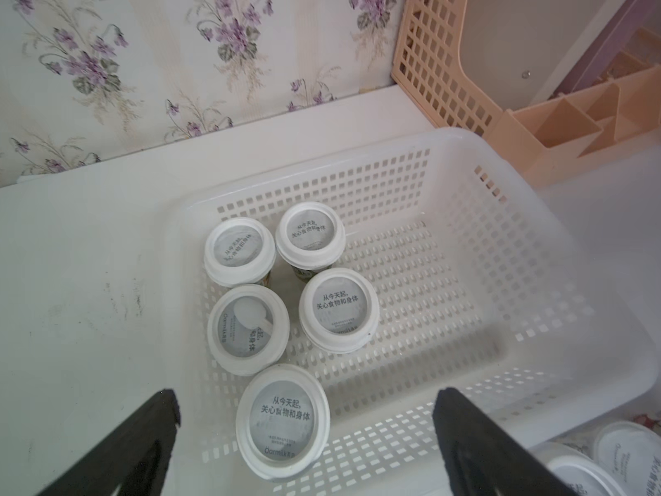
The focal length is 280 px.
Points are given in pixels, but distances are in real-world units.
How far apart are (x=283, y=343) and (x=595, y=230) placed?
0.43 metres

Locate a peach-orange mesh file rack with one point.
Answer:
(559, 120)

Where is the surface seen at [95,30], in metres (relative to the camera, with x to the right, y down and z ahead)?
(-0.310, -0.268, 0.336)

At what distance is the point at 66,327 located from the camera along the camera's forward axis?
0.30 meters

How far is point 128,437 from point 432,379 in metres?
0.29

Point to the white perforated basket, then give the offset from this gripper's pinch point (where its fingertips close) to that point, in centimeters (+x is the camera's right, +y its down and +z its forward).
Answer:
[474,301], offset (17.4, 0.9, 24.5)

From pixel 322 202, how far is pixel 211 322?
0.555ft

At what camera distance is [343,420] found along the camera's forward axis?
0.903ft

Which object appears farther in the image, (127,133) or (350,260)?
(127,133)

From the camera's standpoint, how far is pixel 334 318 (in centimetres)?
24.4

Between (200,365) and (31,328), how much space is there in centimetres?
26.9

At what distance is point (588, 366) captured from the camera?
0.839 ft

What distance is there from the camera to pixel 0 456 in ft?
0.81

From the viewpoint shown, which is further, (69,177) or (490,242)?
(69,177)

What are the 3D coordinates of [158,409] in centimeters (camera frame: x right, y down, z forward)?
(-5.3, 4.6, 8.1)

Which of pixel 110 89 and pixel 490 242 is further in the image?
pixel 110 89

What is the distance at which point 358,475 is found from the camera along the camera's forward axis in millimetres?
199

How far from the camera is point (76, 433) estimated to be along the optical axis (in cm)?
25.9

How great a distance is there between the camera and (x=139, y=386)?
281mm
